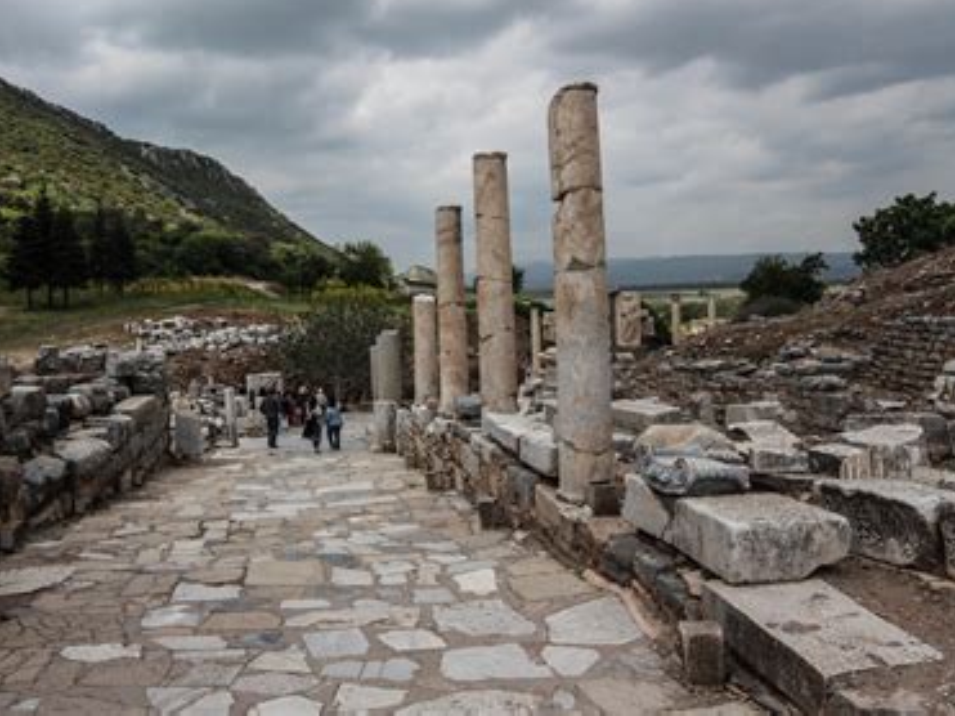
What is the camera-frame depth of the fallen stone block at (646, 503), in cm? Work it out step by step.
Edge pixels: (624, 488), (670, 539)
Real span across the view ~ 39.8 cm
Span in the image = sqrt((670 - 624)**2 + (539 - 488)**2) = 69 px
Focal length ~ 980 px
Depth = focal length * real span / span in the image = 980 * 39.8 / 69 = 565.3 cm
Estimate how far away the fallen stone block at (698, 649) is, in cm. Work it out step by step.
Edge pixels: (701, 620), (701, 686)
Real span across the view ~ 29.1 cm
Span in the image = 686 - 620 = 66 px
Depth = focal length * real span / span in the image = 980 * 29.1 / 66 = 432.1 cm
